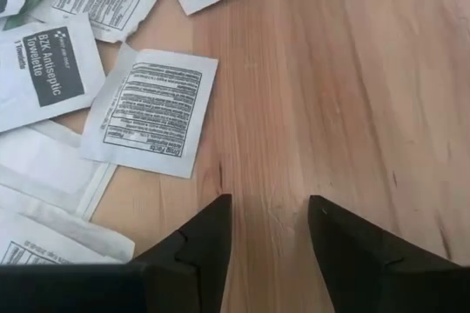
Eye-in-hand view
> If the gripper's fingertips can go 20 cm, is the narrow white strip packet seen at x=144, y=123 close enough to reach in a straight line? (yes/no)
Yes
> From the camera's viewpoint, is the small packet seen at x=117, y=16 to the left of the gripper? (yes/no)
Yes
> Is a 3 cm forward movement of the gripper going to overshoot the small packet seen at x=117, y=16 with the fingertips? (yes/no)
No
